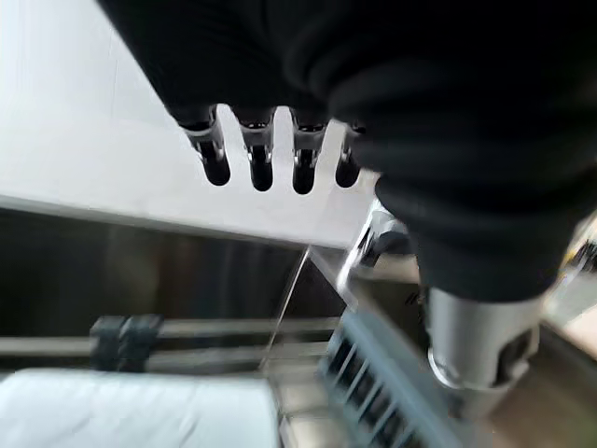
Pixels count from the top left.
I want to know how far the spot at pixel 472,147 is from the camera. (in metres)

0.050

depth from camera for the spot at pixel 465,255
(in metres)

0.063

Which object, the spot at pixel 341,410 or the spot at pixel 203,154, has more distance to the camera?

spot at pixel 341,410

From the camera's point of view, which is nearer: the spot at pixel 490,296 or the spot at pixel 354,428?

spot at pixel 490,296

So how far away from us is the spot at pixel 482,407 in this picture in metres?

0.082

